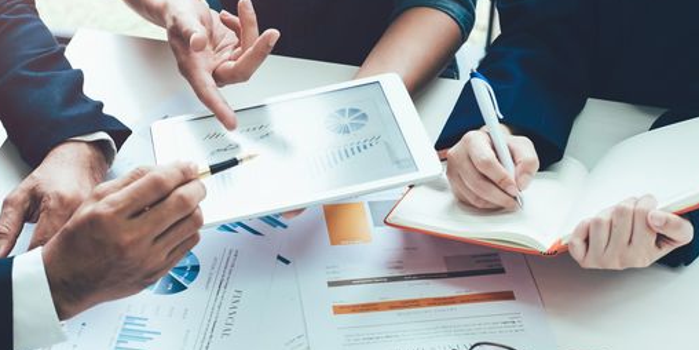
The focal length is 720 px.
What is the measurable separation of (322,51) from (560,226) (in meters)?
0.71

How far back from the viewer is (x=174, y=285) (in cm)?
83

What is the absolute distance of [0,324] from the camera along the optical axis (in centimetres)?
72

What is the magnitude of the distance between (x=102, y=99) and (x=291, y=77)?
0.29 metres

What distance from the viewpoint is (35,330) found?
2.39ft

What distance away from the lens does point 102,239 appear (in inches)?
27.9

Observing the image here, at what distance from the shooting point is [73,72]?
1.03 meters

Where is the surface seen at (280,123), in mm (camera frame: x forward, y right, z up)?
(964, -93, 69)

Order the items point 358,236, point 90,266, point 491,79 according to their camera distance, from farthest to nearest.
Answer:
point 491,79, point 358,236, point 90,266

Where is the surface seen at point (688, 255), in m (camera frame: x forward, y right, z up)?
(0.85, 0.39, -0.09)

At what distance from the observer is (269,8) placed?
1.38 m

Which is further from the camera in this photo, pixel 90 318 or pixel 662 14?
pixel 662 14

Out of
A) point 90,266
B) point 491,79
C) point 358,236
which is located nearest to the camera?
point 90,266

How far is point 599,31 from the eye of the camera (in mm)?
1130

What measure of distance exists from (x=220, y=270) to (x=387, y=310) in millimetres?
202

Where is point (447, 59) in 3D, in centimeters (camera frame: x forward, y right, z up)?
(120, 16, 19)

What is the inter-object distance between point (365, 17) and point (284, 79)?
11.9 inches

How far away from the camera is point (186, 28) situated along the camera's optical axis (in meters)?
1.05

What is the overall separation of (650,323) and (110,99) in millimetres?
800

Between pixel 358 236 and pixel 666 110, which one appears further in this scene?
pixel 666 110

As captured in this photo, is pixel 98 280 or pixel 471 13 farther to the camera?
pixel 471 13

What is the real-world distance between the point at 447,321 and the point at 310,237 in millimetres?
203

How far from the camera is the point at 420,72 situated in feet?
3.71
